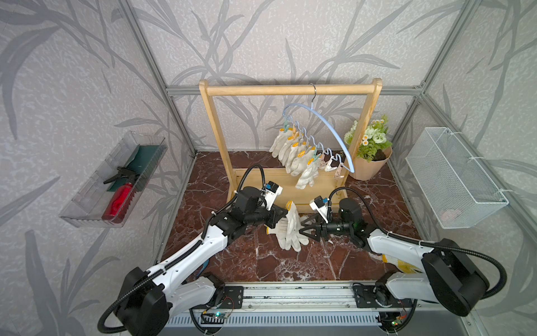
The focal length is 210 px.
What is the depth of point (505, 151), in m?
0.630
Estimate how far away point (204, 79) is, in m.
0.935
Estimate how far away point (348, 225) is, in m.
0.682
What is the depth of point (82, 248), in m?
0.587
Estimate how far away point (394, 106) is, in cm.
105.3
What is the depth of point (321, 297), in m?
0.764
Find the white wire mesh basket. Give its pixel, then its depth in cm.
(463, 196), 62.6 cm
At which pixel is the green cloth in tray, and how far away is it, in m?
(140, 163), 0.738 m
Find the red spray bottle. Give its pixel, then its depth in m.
(116, 209), 0.571 m
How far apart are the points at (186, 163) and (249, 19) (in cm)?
81.7
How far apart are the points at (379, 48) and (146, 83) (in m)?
0.972
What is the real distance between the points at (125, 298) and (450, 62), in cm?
125.2
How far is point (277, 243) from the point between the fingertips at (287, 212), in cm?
19.6
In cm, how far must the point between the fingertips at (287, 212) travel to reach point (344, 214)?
20.2
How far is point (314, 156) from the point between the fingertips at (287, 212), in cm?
23.1
